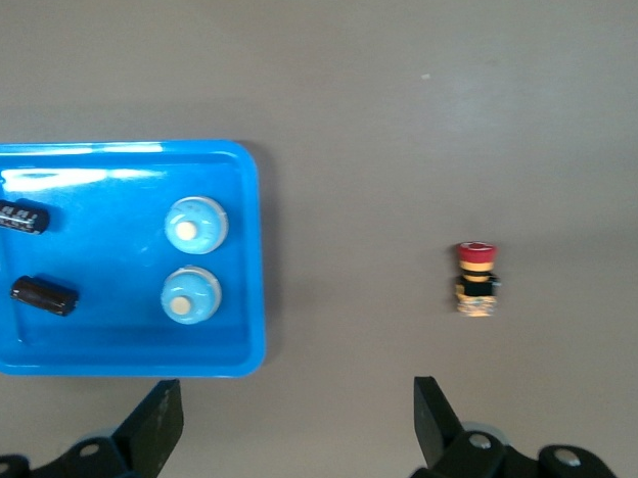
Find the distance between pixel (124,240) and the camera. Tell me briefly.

Along the camera's viewing axis, pixel (124,240) is 45.3 cm out.

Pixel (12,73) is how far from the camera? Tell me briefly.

The depth of pixel (12,73) is 42.5 cm.

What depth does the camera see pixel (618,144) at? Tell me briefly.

The estimated depth of pixel (618,144) from the camera is 41.2 cm.

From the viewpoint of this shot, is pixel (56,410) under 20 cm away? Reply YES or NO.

NO

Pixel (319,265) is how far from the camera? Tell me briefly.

Pixel (319,265) has a depth from the camera of 45.2 cm.

